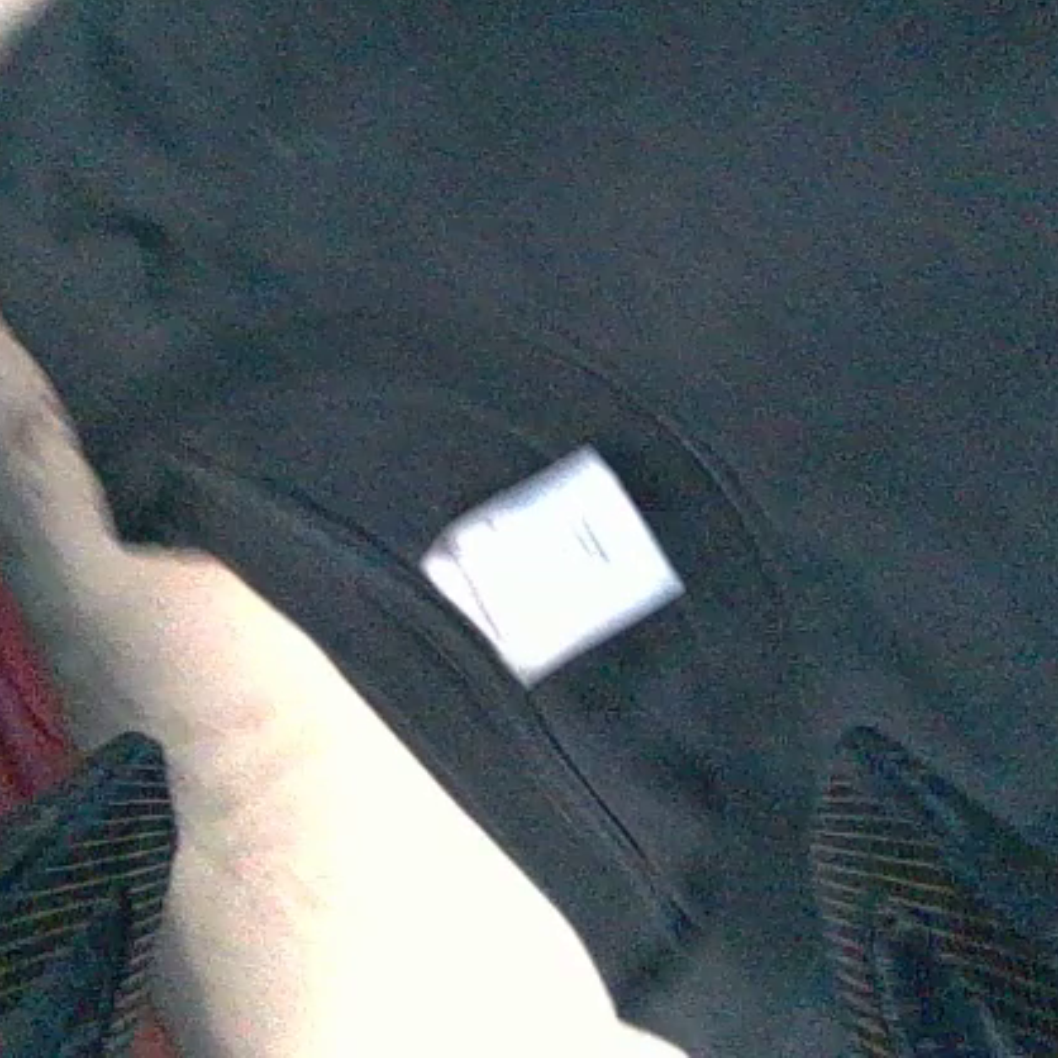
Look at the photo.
**Question:** If the robot picked up the black garment seen at <828, 183>, would it need to carry it left or right to reach the white label?
**Answer:** Left

**Question:** Based on the photo, is the white label narrow enough to grip with fingers that open to 11 centimeters?
**Answer:** Yes

**Question:** Which is it in the photo: is the white label up or down from the black garment seen at <828, 183>?
**Answer:** Down

